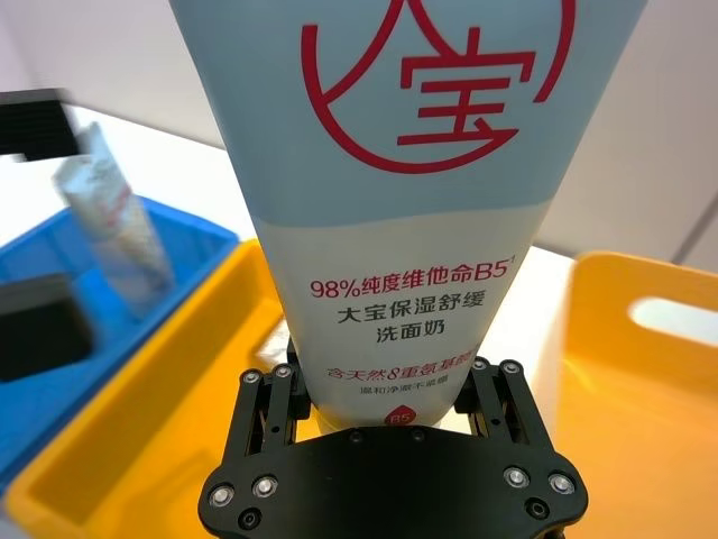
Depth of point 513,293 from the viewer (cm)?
Depth: 43.4 centimeters.

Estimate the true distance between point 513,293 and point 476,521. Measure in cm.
Around 36.1 centimeters, point to point.

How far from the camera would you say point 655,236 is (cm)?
Roughly 41.8 centimeters.

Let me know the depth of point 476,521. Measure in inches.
Somewhere near 3.8 inches.

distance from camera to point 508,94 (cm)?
Roughly 6.6 centimeters.

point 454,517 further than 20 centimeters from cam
no

